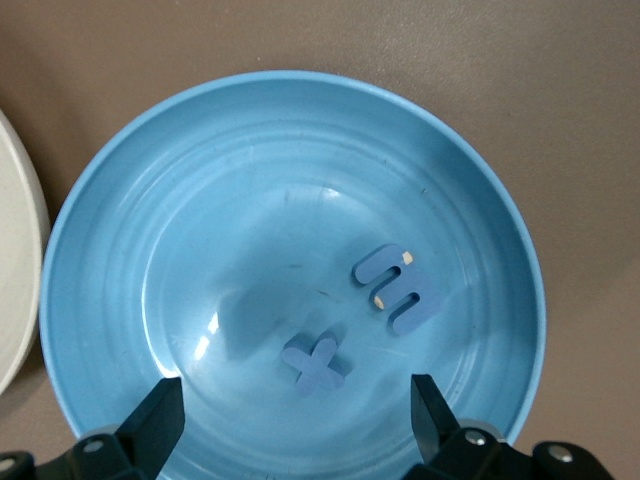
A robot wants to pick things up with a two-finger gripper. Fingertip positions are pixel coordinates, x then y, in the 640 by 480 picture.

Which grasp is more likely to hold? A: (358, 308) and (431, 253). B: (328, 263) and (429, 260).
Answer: A

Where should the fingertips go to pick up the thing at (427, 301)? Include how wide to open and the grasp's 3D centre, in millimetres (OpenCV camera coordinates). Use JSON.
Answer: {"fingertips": [[354, 211], [437, 358]], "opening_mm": 74, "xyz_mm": [32, 19, 168]}

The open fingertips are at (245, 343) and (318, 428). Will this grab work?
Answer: No

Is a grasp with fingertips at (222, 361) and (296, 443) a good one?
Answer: No

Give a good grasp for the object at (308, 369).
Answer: [[313, 309], [317, 412]]

